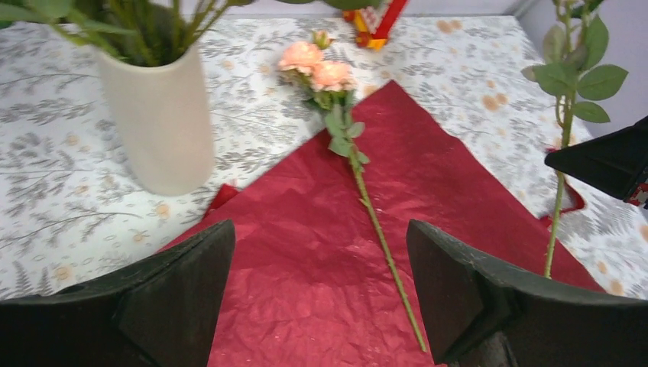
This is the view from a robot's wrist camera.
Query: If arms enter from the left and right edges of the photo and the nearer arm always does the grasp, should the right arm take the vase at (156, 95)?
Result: no
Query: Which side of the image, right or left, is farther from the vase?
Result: right
